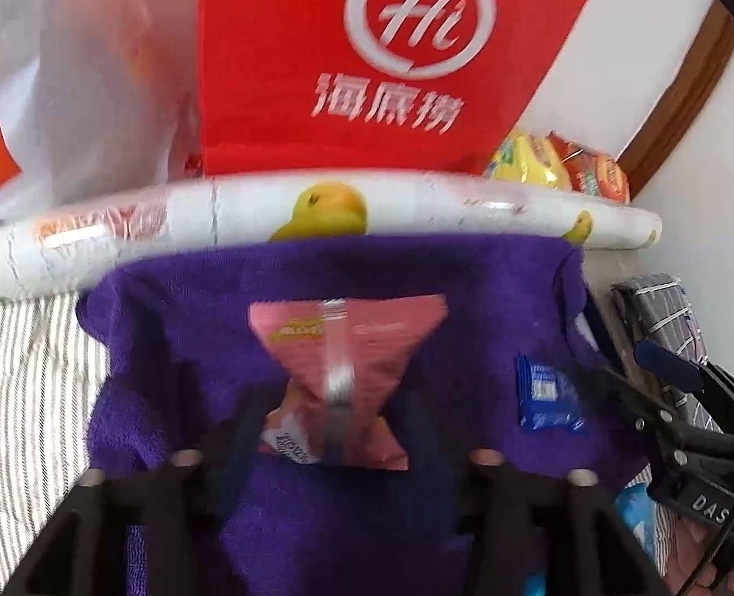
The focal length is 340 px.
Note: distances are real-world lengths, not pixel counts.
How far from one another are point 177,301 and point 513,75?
248 mm

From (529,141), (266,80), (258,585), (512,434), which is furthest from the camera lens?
(529,141)

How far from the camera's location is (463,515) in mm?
64

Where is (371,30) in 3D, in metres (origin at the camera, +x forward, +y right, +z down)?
(0.136, 0.006, -0.139)

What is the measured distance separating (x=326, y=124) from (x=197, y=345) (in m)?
0.15

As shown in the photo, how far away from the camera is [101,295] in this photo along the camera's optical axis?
13.7 cm

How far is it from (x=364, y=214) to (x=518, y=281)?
142 mm

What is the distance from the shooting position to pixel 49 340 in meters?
0.14

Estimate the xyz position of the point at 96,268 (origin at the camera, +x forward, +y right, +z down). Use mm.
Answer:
(132, -136, -16)

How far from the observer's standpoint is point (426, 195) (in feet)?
0.64

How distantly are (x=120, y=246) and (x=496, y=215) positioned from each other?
0.758 feet

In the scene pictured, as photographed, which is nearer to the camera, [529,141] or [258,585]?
[258,585]

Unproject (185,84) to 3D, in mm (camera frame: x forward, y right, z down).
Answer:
(171, -118, -146)

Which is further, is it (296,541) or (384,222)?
(384,222)

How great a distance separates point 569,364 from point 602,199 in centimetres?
19.9

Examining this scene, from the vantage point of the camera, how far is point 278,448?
14.4cm

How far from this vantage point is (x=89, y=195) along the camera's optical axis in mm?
136

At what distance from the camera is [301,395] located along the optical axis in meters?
0.13

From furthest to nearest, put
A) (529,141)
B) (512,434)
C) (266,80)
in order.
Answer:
(529,141) → (512,434) → (266,80)

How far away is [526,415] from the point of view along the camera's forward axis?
0.19 metres

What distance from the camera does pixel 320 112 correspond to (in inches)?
7.05

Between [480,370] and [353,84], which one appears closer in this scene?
[353,84]

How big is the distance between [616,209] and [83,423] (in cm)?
50.4
